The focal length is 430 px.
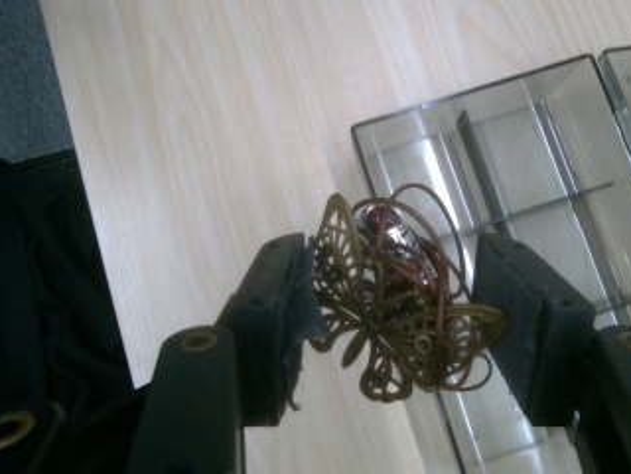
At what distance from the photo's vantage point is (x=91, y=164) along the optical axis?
260mm

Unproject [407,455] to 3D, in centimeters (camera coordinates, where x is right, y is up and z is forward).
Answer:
(4.9, -11.6, 22.4)

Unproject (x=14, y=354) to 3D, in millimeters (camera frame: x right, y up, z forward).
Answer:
(-219, -86, 328)

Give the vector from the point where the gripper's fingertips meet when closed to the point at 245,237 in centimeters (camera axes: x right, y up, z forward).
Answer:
(-5.7, 0.8, 13.4)

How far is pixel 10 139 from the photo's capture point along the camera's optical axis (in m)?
0.985

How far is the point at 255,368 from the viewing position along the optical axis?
0.074 meters

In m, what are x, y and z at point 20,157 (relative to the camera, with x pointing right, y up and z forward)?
(-0.639, 0.174, 0.980)

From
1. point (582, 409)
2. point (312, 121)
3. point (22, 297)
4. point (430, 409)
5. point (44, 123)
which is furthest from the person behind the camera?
point (44, 123)

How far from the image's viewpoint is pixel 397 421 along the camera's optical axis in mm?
226

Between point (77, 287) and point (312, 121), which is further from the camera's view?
point (77, 287)

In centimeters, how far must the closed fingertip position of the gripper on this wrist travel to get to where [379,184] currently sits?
13.4

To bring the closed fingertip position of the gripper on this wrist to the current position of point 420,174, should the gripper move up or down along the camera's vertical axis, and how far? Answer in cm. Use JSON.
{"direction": "up", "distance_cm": 4.3}

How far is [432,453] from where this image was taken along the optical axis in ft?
0.729

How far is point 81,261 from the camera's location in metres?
0.349

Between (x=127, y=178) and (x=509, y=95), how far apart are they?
21.8 centimetres

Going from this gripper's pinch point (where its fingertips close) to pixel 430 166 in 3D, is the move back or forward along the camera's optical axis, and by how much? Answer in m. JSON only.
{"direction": "forward", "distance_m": 0.125}

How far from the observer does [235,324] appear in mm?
72

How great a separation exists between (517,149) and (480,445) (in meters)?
0.163

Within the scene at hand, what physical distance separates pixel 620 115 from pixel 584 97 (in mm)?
32

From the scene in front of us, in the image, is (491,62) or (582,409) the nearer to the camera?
(582,409)

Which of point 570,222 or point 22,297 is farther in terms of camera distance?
point 22,297

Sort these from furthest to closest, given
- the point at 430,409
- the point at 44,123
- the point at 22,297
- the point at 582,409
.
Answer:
the point at 44,123 → the point at 22,297 → the point at 430,409 → the point at 582,409

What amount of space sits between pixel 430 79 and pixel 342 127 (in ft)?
0.192

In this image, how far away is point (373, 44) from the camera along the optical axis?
249mm

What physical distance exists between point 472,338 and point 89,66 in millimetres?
276

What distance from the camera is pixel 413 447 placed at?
0.734 feet
